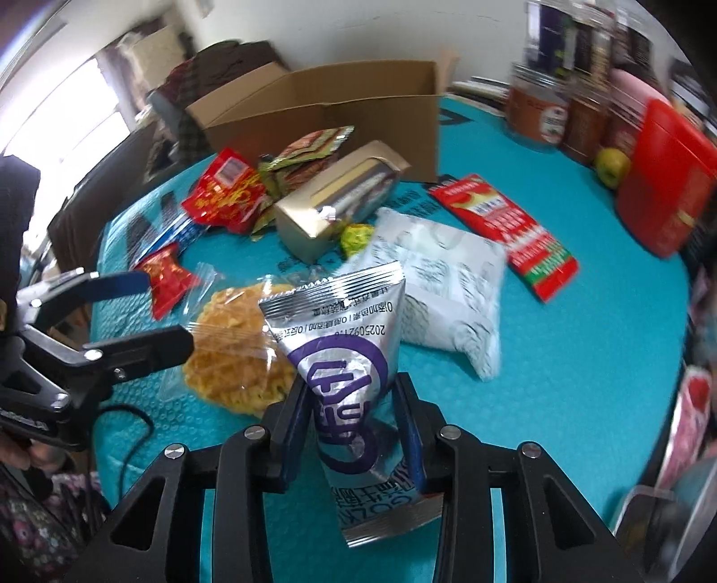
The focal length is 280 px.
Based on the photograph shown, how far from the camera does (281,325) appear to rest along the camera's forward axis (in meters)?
0.108

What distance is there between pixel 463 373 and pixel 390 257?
0.071m

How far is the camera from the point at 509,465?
0.062 m

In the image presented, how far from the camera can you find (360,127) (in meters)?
0.187

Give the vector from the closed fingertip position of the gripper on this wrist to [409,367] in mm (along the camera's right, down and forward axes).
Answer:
(29, -4, 12)

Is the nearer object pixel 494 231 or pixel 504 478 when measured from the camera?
pixel 504 478

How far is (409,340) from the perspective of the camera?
0.444 ft

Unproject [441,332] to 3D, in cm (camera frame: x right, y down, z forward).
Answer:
(4.0, 1.2, 12.2)

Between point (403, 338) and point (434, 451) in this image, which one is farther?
point (403, 338)

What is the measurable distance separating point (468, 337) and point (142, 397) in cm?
21.7

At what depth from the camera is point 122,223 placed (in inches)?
11.28

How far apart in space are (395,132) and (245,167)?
0.151 metres

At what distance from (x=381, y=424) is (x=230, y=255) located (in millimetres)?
181

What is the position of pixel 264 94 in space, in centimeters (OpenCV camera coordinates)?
(-12.6, -29.8, 28.9)

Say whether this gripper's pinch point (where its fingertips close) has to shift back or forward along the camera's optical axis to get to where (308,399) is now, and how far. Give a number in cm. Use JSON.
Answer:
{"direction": "back", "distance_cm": 3.4}

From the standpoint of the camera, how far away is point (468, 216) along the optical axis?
7.30 inches

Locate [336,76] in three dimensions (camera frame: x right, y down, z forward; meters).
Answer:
(-0.026, -0.355, 0.317)

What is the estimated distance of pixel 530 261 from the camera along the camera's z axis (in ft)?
0.508

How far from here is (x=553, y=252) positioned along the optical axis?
155 millimetres

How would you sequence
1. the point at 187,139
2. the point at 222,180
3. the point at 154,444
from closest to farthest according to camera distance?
the point at 154,444 < the point at 222,180 < the point at 187,139

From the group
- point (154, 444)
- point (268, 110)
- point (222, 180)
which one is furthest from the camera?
point (268, 110)

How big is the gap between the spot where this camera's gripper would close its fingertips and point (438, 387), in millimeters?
43

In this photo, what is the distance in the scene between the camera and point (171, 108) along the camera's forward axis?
0.531 meters

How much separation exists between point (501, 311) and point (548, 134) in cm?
26.8

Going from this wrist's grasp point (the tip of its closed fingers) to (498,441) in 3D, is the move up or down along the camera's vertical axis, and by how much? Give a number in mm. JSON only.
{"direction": "down", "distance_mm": 30}

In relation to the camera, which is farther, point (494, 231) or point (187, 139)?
point (187, 139)

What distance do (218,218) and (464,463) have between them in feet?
0.782
